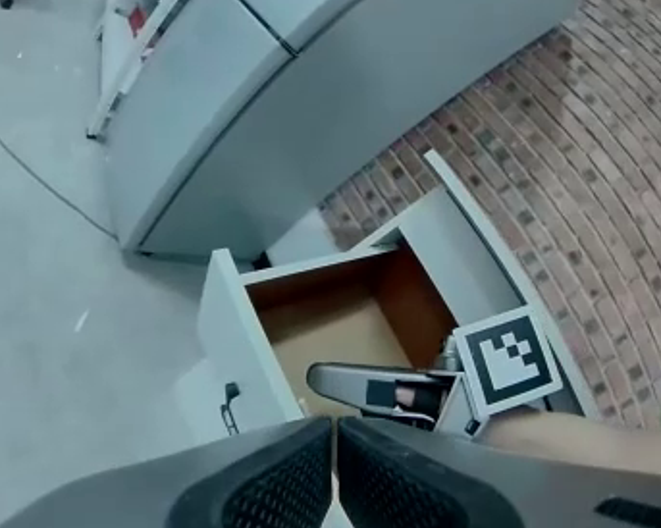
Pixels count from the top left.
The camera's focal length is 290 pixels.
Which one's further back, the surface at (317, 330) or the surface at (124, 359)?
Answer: surface at (124, 359)
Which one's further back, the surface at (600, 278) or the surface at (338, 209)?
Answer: surface at (338, 209)
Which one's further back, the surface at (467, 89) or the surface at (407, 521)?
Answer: surface at (467, 89)
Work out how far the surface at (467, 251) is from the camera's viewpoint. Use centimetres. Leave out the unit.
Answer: 34.2
